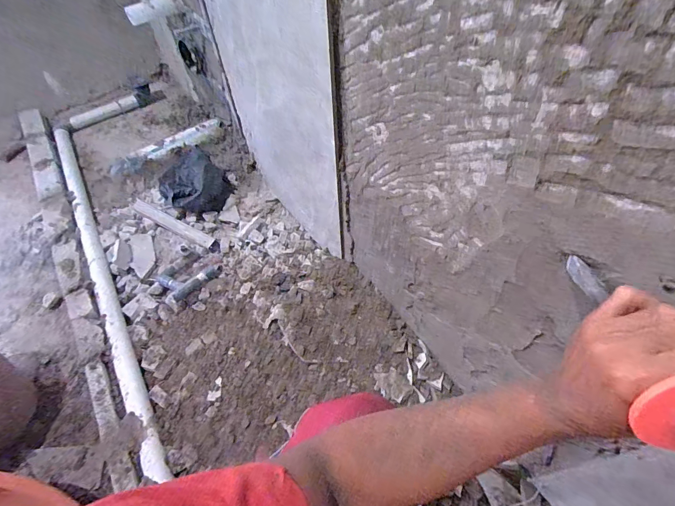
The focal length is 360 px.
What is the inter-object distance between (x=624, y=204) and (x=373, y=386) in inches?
23.24

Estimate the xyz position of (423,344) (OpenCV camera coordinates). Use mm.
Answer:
(191, 204, 788)

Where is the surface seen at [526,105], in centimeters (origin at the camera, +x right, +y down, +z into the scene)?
(18.0, -14.0, 33.9)

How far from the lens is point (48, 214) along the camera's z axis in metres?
1.293

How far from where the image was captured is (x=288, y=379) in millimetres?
804

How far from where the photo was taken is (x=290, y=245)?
1080 millimetres

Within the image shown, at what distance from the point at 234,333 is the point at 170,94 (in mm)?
1327

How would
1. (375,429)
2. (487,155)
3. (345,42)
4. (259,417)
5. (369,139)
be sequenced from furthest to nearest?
(259,417) → (369,139) → (345,42) → (487,155) → (375,429)

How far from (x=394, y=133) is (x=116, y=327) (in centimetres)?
87.6

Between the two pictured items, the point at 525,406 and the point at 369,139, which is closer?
the point at 525,406

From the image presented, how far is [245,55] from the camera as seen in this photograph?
0.859 metres

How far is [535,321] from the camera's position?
46.3 centimetres

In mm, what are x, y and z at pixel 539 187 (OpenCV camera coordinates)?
(207, -67, 365)

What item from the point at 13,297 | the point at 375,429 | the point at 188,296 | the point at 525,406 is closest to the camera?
the point at 525,406

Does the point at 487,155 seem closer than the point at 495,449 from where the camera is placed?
No

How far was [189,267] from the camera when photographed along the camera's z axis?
106.9cm

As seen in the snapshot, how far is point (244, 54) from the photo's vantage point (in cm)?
86.2

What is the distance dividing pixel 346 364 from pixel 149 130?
152.6cm

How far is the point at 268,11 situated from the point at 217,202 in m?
0.713

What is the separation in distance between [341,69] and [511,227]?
13.85 inches

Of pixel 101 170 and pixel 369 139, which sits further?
pixel 101 170

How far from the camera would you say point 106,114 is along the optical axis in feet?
5.666

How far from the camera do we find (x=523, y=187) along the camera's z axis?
381mm
